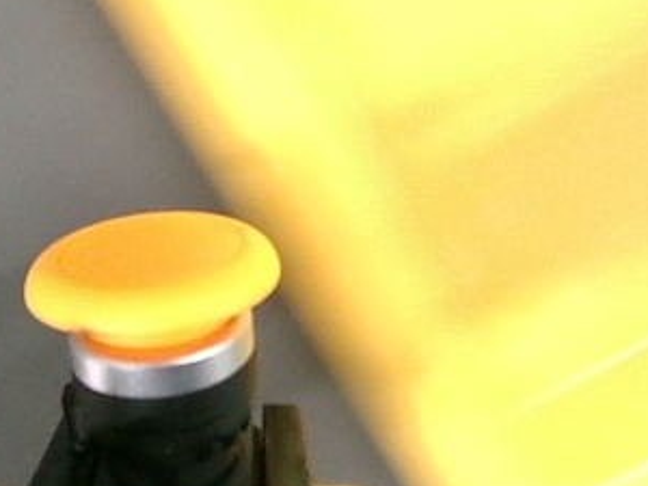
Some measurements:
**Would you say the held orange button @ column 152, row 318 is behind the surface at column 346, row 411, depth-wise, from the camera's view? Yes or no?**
no

